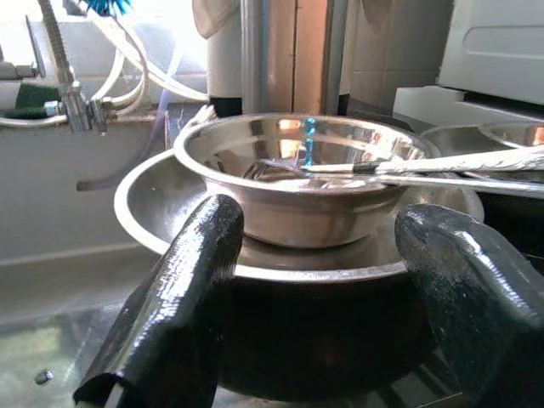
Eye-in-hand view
From where this photo was taken, how far away is point x=329, y=87? Reply in plain English.
The camera depth at point x=329, y=87 is 36.5 centimeters.
Give the pixel coordinates of a steel bowl. If it isn't there, say "null".
x=297, y=170
So how far away from us is the wider steel dish at x=140, y=204 in this picture? Reply in plain English. If it isn't there, say "null".
Relative to the camera, the wider steel dish at x=140, y=204 sits at a depth of 17.6 centimeters.
